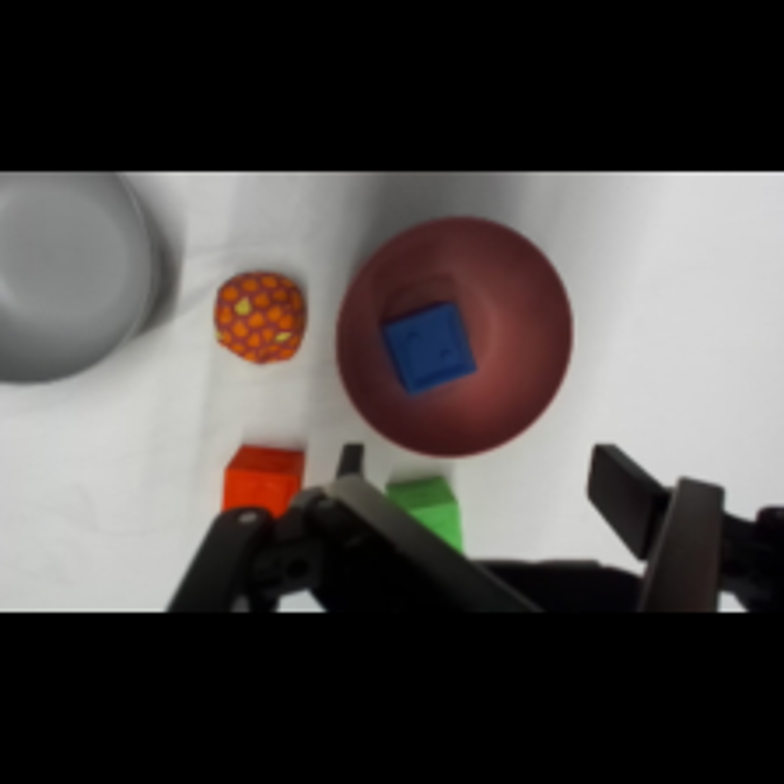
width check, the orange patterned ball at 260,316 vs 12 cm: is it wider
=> No.
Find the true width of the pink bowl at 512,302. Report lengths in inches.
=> Close to 6.7 in.
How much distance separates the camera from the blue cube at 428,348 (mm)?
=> Depth: 329 mm.
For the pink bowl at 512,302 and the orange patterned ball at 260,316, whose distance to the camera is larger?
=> The pink bowl, I'd say.
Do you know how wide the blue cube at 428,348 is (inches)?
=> Approximately 2.1 in.
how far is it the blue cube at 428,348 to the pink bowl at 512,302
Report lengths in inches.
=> approx 3.2 in
